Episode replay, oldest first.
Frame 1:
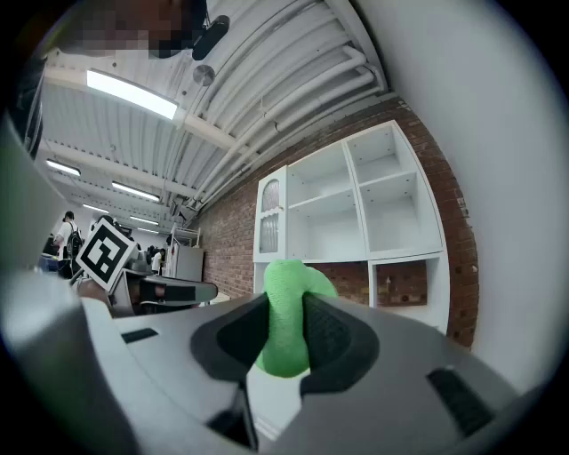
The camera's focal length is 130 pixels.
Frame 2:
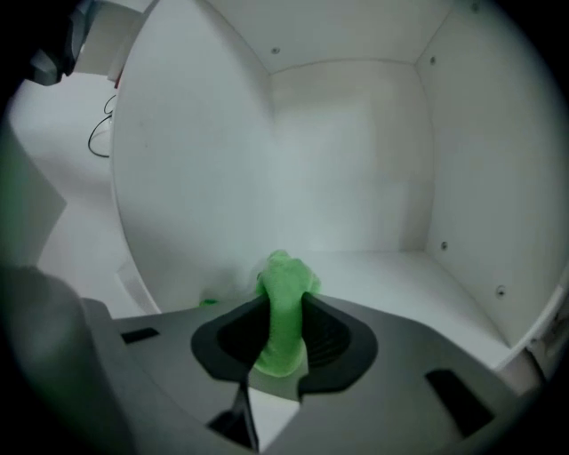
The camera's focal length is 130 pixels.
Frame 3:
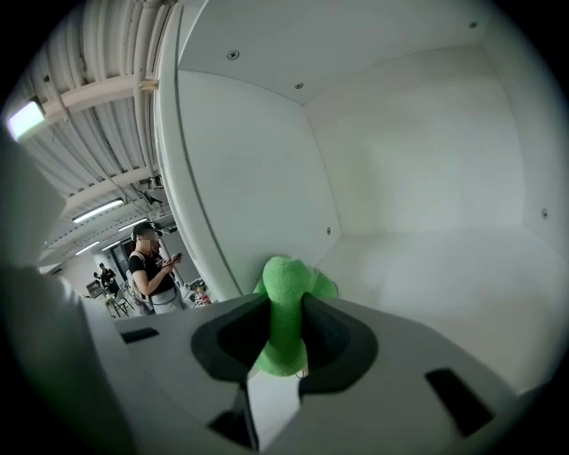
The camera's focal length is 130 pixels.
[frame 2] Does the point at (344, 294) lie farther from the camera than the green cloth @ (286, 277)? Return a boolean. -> true
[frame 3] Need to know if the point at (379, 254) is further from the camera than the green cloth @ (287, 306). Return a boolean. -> true
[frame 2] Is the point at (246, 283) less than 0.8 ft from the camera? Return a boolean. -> true
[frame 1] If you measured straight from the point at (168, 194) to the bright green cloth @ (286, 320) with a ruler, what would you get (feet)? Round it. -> 15 ft
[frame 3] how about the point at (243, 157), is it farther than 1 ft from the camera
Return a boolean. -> false
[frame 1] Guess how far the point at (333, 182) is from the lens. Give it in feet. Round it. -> 3 ft
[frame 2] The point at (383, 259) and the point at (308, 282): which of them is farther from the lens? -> the point at (383, 259)
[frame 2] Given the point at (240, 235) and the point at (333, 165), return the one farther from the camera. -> the point at (333, 165)
